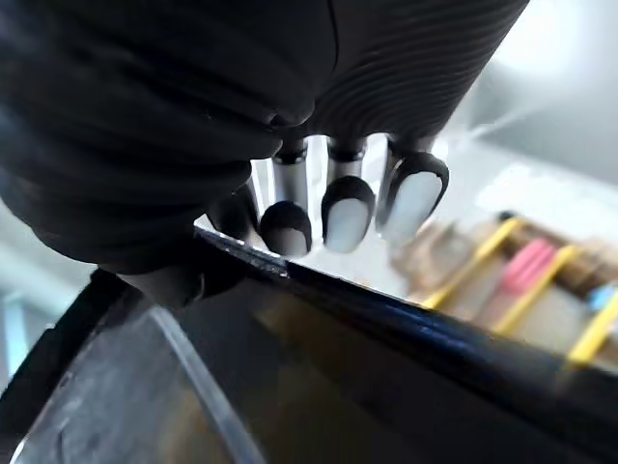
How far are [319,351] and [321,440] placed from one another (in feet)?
0.076

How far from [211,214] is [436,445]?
0.086 metres

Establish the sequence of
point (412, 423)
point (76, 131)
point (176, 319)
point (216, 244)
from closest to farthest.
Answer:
point (76, 131)
point (412, 423)
point (216, 244)
point (176, 319)

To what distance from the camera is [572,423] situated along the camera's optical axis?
50mm

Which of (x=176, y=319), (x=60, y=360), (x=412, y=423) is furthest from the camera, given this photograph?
(x=60, y=360)

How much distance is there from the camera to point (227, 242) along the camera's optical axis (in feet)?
0.323

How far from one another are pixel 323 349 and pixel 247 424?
4.2 centimetres

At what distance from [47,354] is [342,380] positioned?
24.3 cm

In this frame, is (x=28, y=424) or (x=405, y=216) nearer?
(x=405, y=216)

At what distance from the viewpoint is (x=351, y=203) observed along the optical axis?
0.354 ft

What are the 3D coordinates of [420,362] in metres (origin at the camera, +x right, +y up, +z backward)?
(0.028, -0.027, -0.068)

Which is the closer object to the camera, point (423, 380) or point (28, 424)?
point (423, 380)

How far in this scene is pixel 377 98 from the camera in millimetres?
63

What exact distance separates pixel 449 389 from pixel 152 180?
7.3 centimetres

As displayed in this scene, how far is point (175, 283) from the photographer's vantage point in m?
0.086

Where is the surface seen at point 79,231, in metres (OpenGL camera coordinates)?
(-0.041, 0.002, -0.054)

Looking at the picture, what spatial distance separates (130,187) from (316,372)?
0.225 feet

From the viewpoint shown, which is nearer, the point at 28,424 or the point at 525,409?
the point at 525,409

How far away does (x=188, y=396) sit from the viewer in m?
0.122

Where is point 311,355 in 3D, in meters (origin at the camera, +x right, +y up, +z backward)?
(0.003, -0.034, -0.088)

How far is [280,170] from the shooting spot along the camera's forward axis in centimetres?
11.0

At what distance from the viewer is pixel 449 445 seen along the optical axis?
0.200 ft

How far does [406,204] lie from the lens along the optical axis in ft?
0.350
